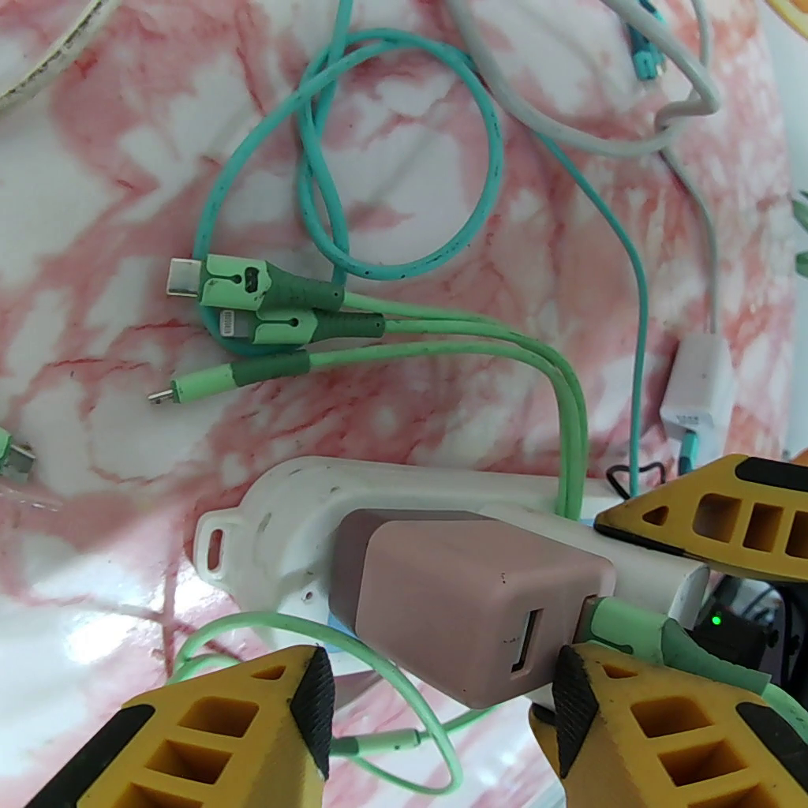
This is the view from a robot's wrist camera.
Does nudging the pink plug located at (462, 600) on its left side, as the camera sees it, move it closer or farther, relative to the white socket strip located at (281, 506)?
farther
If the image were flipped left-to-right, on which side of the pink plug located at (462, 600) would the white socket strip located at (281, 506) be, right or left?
right
